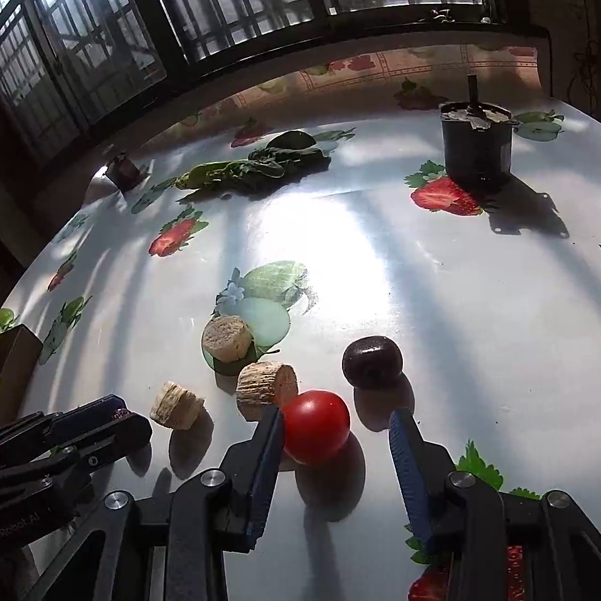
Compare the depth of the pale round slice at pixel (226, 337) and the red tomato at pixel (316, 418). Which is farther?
The pale round slice.
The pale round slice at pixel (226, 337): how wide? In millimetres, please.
Approx. 26mm.
